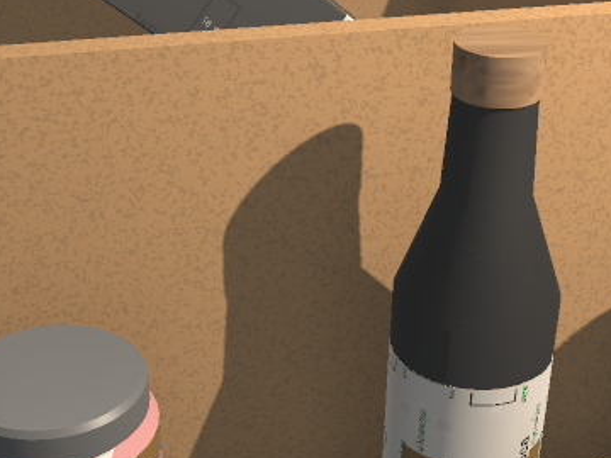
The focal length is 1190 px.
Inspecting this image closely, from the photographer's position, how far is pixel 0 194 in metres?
0.420

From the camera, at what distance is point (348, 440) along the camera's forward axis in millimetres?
513

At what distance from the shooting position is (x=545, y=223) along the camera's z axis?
1.586 ft

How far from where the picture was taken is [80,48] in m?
0.406

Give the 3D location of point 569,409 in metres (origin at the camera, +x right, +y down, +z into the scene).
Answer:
(0.119, 0.081, 0.536)

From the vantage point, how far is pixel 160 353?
46.8 cm

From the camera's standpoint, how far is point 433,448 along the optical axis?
0.431 m

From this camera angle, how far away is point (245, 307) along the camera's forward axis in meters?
0.468

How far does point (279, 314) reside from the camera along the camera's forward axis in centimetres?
47.3

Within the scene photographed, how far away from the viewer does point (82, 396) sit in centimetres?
39.1

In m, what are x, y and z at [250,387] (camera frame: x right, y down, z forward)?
(-0.023, 0.065, 0.487)
